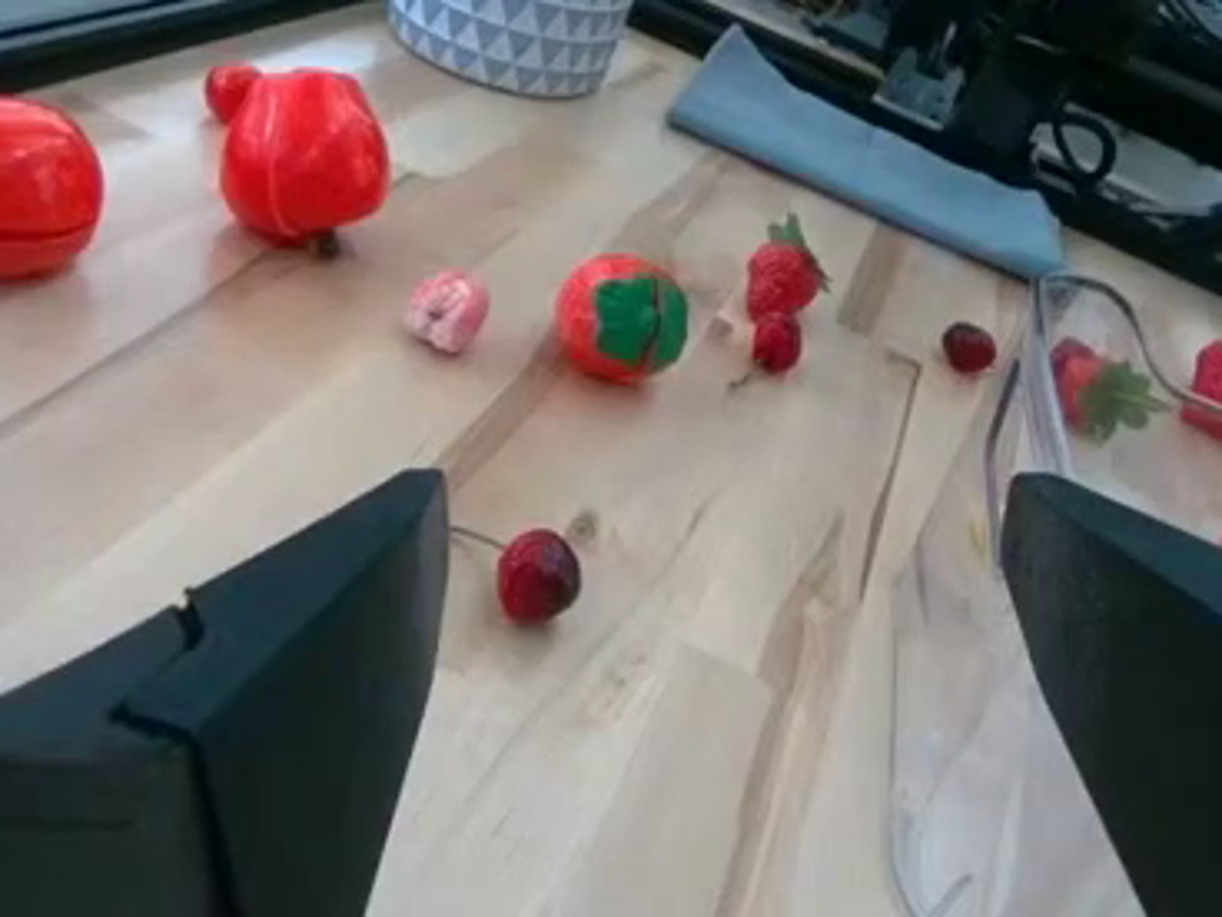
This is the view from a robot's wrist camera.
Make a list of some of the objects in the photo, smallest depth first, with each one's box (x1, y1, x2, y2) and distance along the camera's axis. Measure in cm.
red strawberry: [495, 528, 581, 625], 26.1 cm
pink garlic bulb: [405, 269, 488, 356], 34.2 cm
red tomato: [219, 70, 389, 243], 36.3 cm
red strawberry: [750, 312, 804, 375], 40.4 cm
red strawberry: [747, 213, 827, 322], 41.9 cm
red cherry: [203, 63, 262, 123], 41.9 cm
gray cloth: [667, 27, 1063, 279], 64.0 cm

